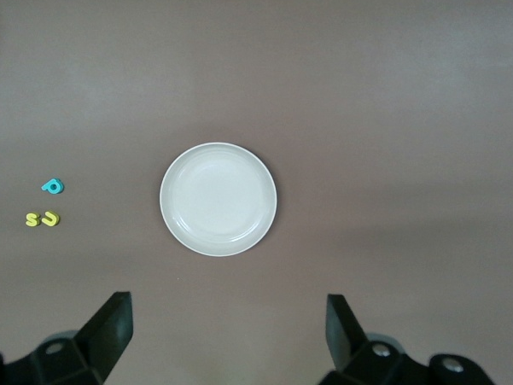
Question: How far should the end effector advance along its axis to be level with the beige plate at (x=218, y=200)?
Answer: Close to 41.5cm.

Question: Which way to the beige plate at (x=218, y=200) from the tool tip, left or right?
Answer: I'd say left.

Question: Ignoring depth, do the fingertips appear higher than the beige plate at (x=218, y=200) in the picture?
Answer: No.

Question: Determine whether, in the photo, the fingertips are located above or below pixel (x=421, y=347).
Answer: In the photo, the fingertips are above pixel (x=421, y=347).

